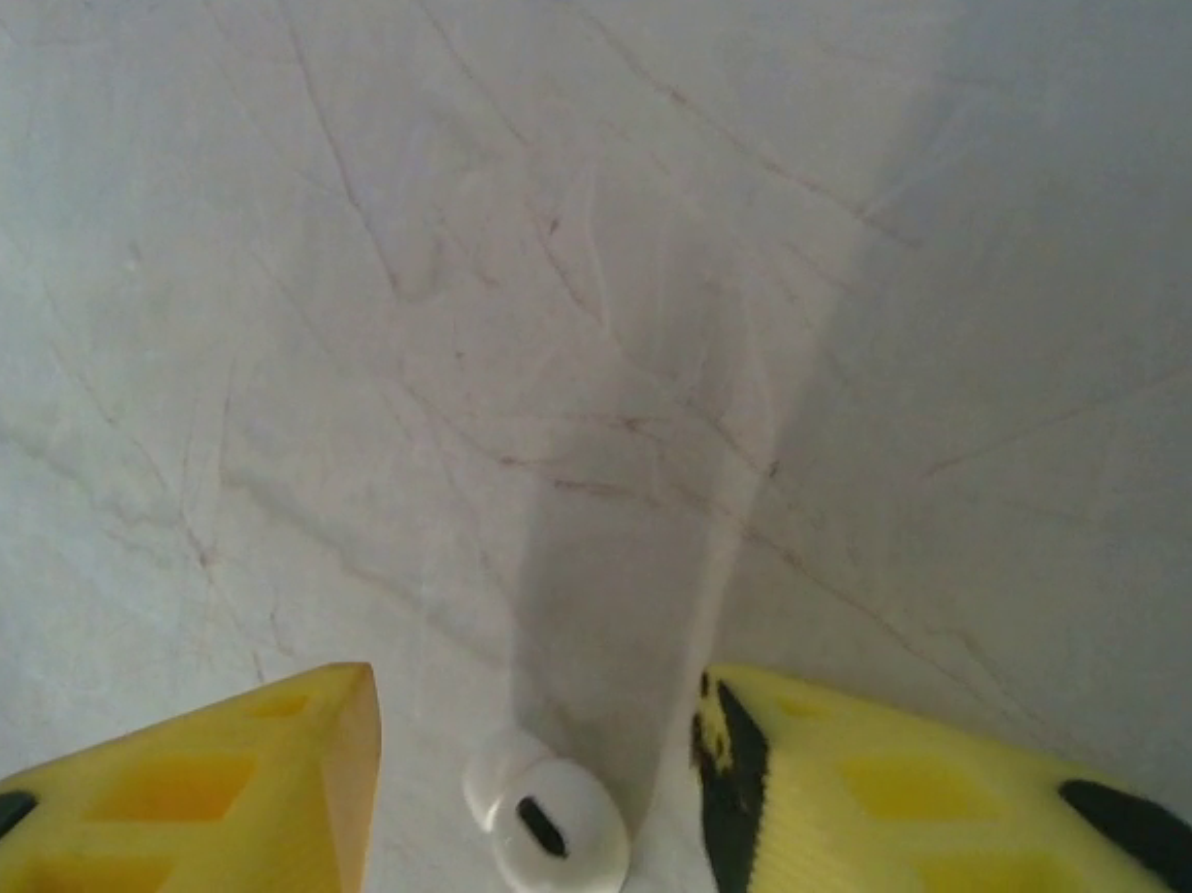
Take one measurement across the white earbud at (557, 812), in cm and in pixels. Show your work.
True span ≈ 1.6 cm
Opposite edges: (493, 845), (605, 789)
Span in pixels = sqrt((605 - 493)^2 + (845 - 789)^2) = 125 px
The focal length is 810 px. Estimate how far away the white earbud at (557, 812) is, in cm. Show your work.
Depth = focal length * true span / span in pixels = 810 * 1.6 / 125 = 10.4 cm
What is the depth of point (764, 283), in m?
0.083
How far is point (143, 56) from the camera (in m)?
0.135
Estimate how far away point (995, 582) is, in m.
0.074
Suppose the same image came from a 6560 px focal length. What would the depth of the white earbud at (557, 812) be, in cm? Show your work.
Depth = focal length * true span / span in pixels = 6560 * 1.6 / 125 = 84.0 cm
